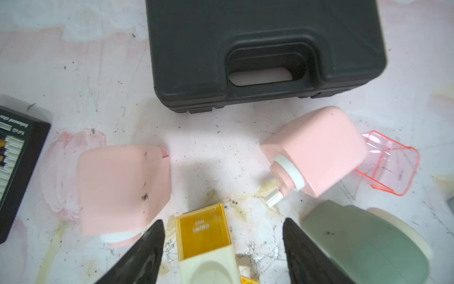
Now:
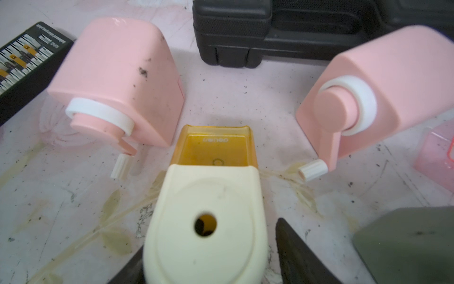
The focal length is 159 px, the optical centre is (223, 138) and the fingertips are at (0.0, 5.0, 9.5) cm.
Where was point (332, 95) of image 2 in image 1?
[277, 172]
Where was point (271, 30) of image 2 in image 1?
[231, 90]
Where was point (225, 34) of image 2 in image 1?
[192, 104]
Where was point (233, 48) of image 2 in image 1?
[200, 107]
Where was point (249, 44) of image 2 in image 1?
[214, 104]
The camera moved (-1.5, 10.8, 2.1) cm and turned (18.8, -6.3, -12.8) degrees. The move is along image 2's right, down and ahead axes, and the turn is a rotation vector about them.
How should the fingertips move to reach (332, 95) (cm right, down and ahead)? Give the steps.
In image 1: (277, 172)
Lens distortion: small
Corrected for the turn = (277, 172) rotated by (-18.8, 6.3, 12.8) degrees = (290, 253)
Shift in y = 253 - 95 = 158 px
Pixels from centre = 253 - 138 = 115 px
Depth = (focal length * move down - pixels from centre * move ahead) / shift = (159 * 10.8 - 115 * 2.1) / 158 = (1717.2 - 241.5) / 158 = 1475.7 / 158 = 9.3 cm
Right of the camera ≈ 6.4 cm
Down from the camera ≈ -2.3 cm
Offset = (right, down, depth) - fingertips = (6.4, -2.3, 9.3) - (0.0, 5.0, 9.5) = (6.4, -7.3, -0.2) cm
Between the fingers? no
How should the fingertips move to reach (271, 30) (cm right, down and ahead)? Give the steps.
In image 1: (231, 90)
Lens distortion: small
Corrected for the turn = (231, 90) rotated by (-18.8, 6.3, 12.8) degrees = (253, 148)
Shift in y = 148 - 30 = 118 px
Pixels from centre = 148 - 138 = 10 px
Depth = (focal length * move down - pixels from centre * move ahead) / shift = (159 * 10.8 - 10 * 2.1) / 118 = (1717.2 - 21) / 118 = 1696.2 / 118 = 14.4 cm
Right of the camera ≈ 4.3 cm
Down from the camera ≈ -9.1 cm
Offset = (right, down, depth) - fingertips = (4.3, -9.1, 14.4) - (0.0, 5.0, 9.5) = (4.3, -14.1, 4.9) cm
Between the fingers? no
